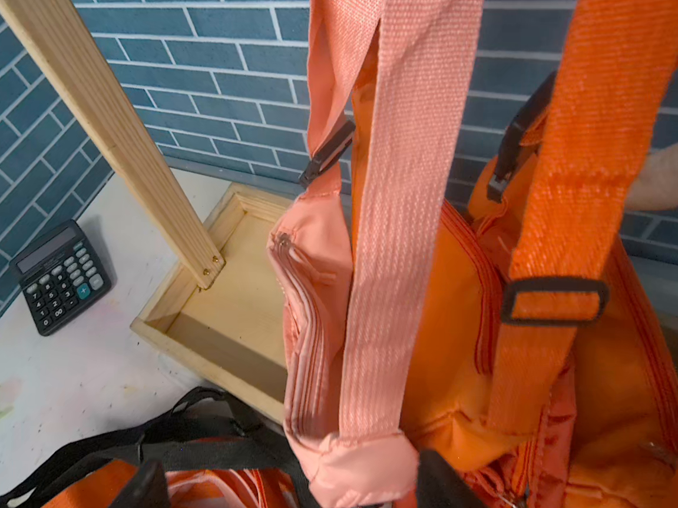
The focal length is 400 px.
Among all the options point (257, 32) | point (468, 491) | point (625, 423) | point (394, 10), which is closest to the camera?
point (468, 491)

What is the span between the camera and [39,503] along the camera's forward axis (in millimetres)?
325

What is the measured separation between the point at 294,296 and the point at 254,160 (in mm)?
357

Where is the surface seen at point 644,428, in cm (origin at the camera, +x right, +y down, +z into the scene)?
(19.2, 10.4, 28.9)

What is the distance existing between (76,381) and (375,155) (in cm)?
53.3

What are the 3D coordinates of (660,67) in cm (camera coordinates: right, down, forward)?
(8.1, -4.5, 11.4)

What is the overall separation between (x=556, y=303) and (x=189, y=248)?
41.0 centimetres

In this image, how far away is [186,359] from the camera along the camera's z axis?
43.1 cm

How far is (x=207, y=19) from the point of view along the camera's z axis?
44.1 cm

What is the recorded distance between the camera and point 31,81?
0.56 m

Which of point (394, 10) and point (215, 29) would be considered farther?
point (215, 29)

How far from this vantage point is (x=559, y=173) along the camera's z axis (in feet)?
0.43

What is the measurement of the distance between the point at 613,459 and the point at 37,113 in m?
0.80

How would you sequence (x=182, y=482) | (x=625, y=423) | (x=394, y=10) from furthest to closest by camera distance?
1. (x=182, y=482)
2. (x=625, y=423)
3. (x=394, y=10)

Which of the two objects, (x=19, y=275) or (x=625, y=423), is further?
(x=19, y=275)

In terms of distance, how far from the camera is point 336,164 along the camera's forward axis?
311mm

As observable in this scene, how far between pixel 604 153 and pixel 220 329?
0.45 meters

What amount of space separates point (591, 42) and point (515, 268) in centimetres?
6.9

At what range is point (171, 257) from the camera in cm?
57.1

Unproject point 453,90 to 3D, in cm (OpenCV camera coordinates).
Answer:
(3.7, -5.0, 13.6)

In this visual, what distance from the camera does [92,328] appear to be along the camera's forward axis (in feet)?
1.72

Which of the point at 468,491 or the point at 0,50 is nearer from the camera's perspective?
the point at 468,491

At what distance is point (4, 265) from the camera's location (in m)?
0.59
